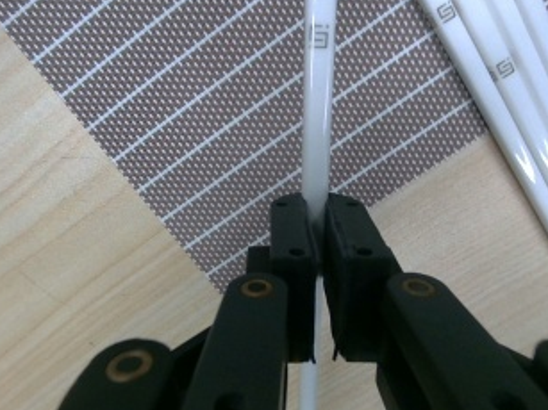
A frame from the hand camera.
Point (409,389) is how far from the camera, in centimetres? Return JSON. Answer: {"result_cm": 6.5}
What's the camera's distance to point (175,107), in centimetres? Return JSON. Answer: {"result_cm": 12.6}
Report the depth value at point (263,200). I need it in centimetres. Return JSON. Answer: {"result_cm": 13.4}
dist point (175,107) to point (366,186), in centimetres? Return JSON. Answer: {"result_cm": 6.9}
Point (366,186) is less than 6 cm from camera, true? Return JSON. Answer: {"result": false}
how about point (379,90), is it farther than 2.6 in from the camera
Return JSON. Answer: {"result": true}
